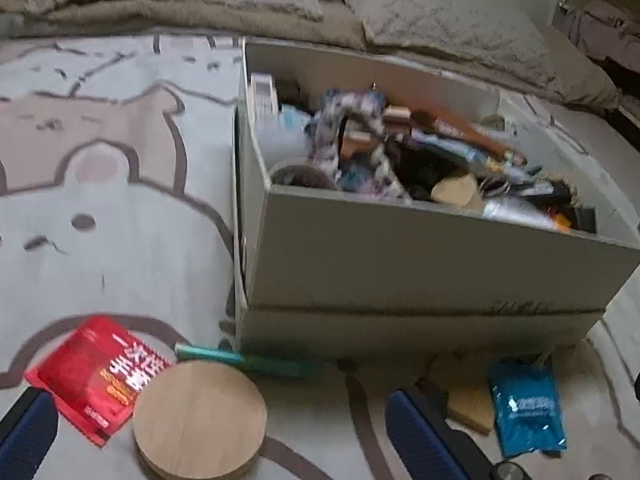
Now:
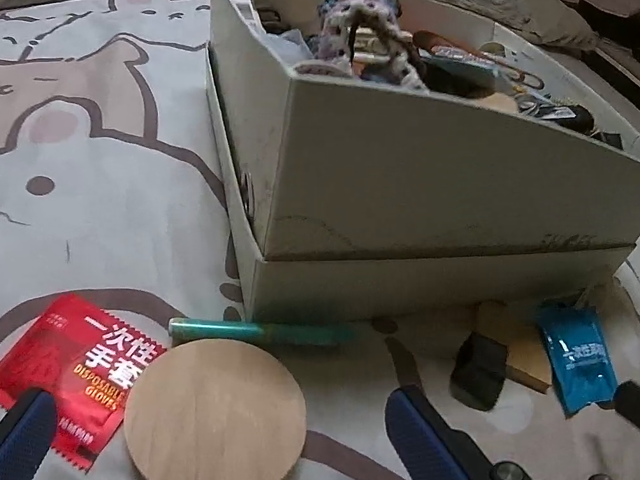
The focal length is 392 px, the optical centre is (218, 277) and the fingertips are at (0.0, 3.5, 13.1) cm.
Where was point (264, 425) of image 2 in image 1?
[234, 428]
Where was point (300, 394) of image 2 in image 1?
[264, 409]
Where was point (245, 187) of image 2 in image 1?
[242, 250]
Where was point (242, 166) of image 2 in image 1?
[243, 231]
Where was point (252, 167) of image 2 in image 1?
[247, 237]
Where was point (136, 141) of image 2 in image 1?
[166, 191]
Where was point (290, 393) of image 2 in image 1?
[257, 408]
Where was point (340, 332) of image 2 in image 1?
[306, 367]
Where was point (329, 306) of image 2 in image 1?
[304, 346]
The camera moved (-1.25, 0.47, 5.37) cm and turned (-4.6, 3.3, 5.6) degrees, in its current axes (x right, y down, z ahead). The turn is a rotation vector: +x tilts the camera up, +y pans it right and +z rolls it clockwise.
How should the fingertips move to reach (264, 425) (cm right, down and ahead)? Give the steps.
In image 1: (234, 428)
Lens distortion: small
Corrected for the turn = (234, 428) rotated by (4.6, -3.3, -5.6) degrees = (224, 392)
Shift in x = 224 − 264 = -40 px
Pixels from centre = 224 − 218 = 6 px
Depth = (focal length × move right − pixels from centre × move ahead) / shift = (392 × (-1.25) − 6 × 5.37) / (-40) = (-490 − 32.22) / (-40) = -522.22 / (-40) = 13.1 cm
Right of the camera ≈ 1.6 cm
Down from the camera ≈ 5.2 cm
From the fingertips = (right, down, depth) − fingertips = (1.6, 5.2, 13.1) − (0.0, 3.5, 13.1) = (1.6, 1.7, 0.0) cm
Between the fingers? maybe
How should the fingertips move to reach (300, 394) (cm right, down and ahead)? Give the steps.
In image 1: (264, 409)
Lens distortion: small
Corrected for the turn = (264, 409) rotated by (4.6, -3.3, -5.6) degrees = (251, 370)
Shift in x = 251 − 300 = -49 px
Pixels from centre = 251 − 218 = 33 px
Depth = (focal length × move right − pixels from centre × move ahead) / shift = (392 × (-1.25) − 33 × 5.37) / (-49) = (-490 − 177.21) / (-49) = -667.21 / (-49) = 13.6 cm
Right of the camera ≈ 3.0 cm
Down from the camera ≈ 4.3 cm
From the fingertips = (right, down, depth) − fingertips = (3.0, 4.3, 13.6) − (0.0, 3.5, 13.1) = (3.0, 0.8, 0.5) cm
Between the fingers? maybe
